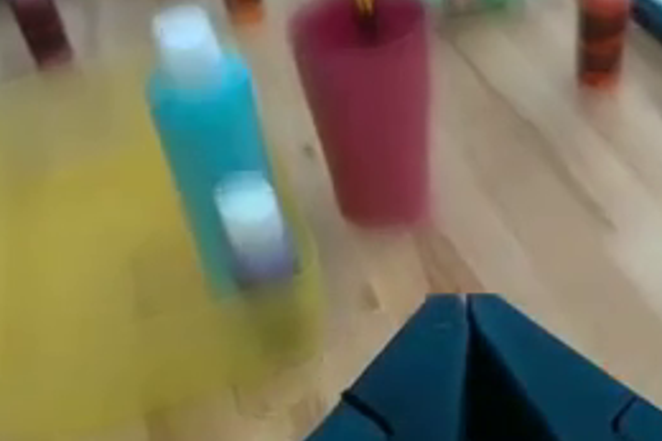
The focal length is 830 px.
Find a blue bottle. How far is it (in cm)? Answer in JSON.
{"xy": [197, 90], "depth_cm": 36.4}
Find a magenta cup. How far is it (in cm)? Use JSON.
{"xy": [362, 70], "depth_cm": 41.4}
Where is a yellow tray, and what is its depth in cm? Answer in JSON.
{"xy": [103, 289], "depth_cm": 48.1}
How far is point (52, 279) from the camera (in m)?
0.49
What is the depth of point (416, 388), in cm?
7.8
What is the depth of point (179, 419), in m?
0.41
